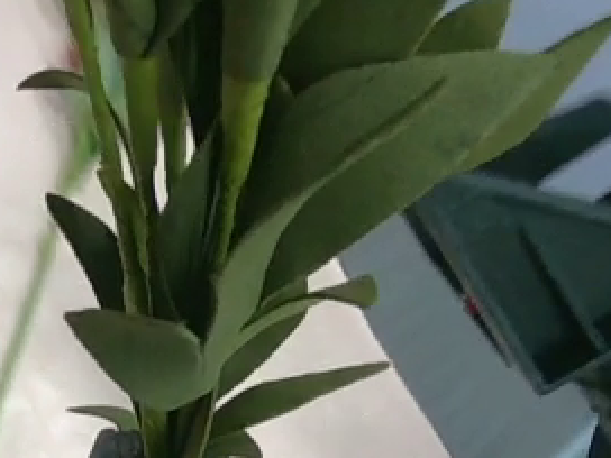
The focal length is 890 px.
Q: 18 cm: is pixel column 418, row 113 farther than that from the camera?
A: No
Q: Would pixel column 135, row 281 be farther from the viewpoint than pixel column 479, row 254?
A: No
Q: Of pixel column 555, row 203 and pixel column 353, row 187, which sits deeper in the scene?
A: Pixel column 555, row 203
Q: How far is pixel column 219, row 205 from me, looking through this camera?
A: 10.3 cm
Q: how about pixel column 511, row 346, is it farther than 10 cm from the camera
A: Yes
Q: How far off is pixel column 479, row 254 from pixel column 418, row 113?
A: 18.8 cm
